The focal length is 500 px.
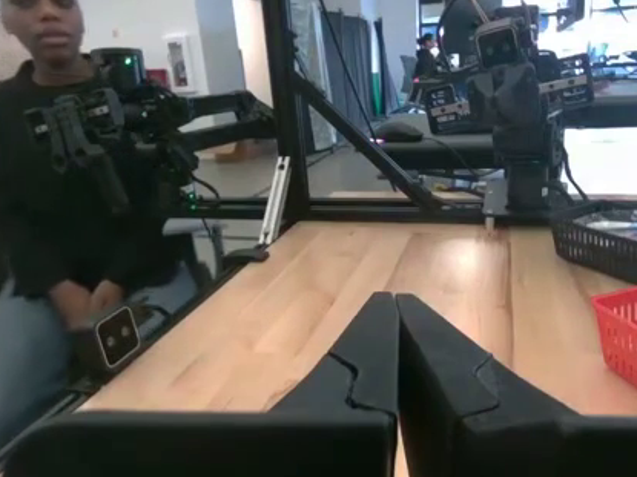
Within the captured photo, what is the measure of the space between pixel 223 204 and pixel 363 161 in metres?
0.308

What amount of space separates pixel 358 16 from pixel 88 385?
4.562 m

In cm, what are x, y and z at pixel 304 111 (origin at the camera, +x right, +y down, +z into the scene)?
(-2.0, -19.8, 77.4)

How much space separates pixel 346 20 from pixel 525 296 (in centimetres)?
445.8

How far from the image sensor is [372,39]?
4.483 meters

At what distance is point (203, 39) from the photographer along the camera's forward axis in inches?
187.04

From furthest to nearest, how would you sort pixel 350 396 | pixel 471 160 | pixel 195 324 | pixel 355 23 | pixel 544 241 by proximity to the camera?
pixel 355 23 → pixel 471 160 → pixel 544 241 → pixel 195 324 → pixel 350 396

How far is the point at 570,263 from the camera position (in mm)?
570

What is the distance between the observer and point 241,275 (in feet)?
2.067

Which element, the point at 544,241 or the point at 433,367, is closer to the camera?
the point at 433,367

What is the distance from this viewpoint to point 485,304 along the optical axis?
500 millimetres

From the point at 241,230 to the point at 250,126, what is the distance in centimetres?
19.2

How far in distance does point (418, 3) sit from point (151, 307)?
433.2cm

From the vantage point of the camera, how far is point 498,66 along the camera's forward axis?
1.807 ft

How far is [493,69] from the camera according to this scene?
1.788ft

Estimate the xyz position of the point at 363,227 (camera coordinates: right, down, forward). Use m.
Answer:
(0.069, -0.017, 0.761)

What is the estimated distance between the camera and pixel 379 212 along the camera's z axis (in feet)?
2.557

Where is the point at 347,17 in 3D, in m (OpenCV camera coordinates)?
(0.267, -1.998, 4.444)

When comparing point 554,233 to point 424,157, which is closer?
point 554,233

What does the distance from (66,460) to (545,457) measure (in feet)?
0.118

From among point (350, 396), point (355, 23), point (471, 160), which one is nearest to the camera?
point (350, 396)

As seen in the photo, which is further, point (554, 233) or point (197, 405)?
point (554, 233)

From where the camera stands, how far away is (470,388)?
0.064 metres
